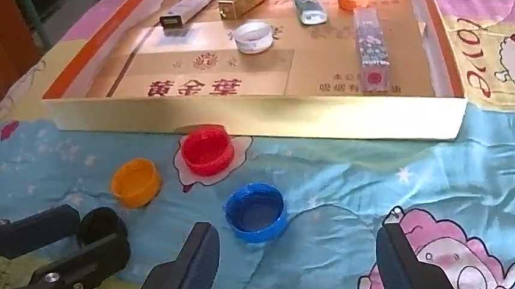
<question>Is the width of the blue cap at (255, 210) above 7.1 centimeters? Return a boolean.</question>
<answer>false</answer>
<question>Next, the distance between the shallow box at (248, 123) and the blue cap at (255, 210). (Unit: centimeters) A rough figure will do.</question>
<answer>Roughly 6 centimeters.</answer>
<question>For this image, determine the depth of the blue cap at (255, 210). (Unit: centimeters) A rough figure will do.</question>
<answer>Somewhere near 19 centimeters.</answer>
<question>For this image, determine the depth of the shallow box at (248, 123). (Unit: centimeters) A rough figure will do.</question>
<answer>22 centimeters, roughly.</answer>
